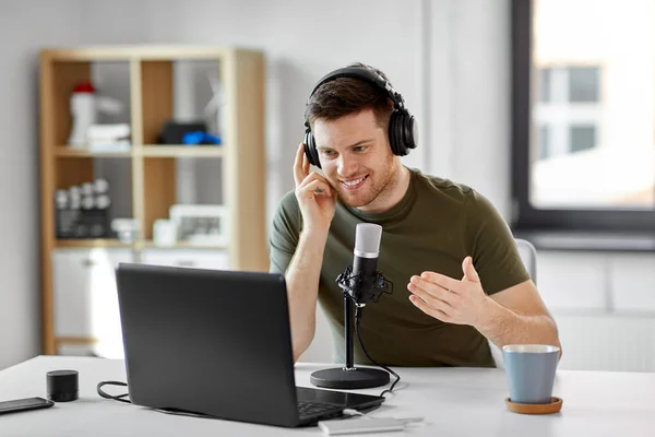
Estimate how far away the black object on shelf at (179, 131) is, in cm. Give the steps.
Opposite edges: (160, 130), (207, 130)
Physical size ≈ 19.5 cm
Size in pixels = 207 − 160 = 47 px
Focal length ≈ 940 px
Distance = focal length × physical size ÷ size in pixels = 940 × 19.5 ÷ 47 = 390.0 cm
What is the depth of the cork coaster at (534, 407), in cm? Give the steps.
Opposite edges: (506, 406), (562, 405)
Physical size ≈ 9.3 cm
Size in pixels = √((562 − 506)² + (406 − 405)²) = 56 px
Distance = focal length × physical size ÷ size in pixels = 940 × 9.3 ÷ 56 = 156.1 cm
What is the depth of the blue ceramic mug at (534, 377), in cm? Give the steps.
Opposite edges: (530, 344), (530, 403)
Physical size ≈ 9.9 cm
Size in pixels = 403 − 344 = 59 px
Distance = focal length × physical size ÷ size in pixels = 940 × 9.9 ÷ 59 = 157.7 cm
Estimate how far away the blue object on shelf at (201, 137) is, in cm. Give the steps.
Opposite edges: (182, 138), (220, 138)
Physical size ≈ 15.8 cm
Size in pixels = 220 − 182 = 38 px
Distance = focal length × physical size ÷ size in pixels = 940 × 15.8 ÷ 38 = 390.8 cm
